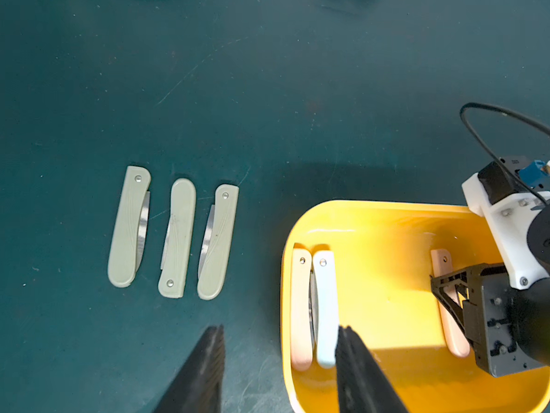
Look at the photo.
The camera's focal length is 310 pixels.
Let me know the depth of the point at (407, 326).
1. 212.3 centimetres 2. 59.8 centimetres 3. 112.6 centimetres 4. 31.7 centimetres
4.
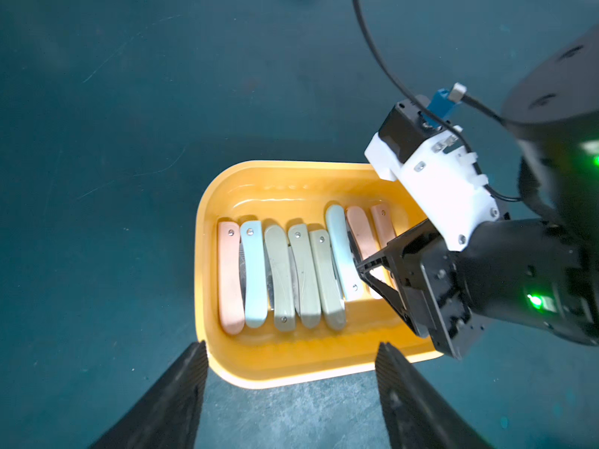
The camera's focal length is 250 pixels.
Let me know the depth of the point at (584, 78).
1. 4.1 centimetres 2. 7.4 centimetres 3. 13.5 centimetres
2.
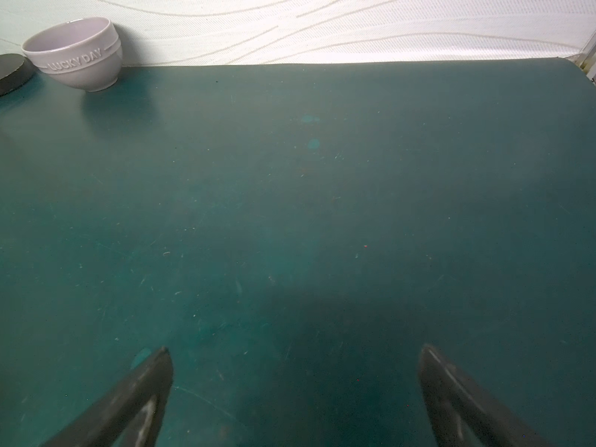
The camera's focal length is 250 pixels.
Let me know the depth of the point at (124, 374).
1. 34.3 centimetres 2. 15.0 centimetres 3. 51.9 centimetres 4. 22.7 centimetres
2.
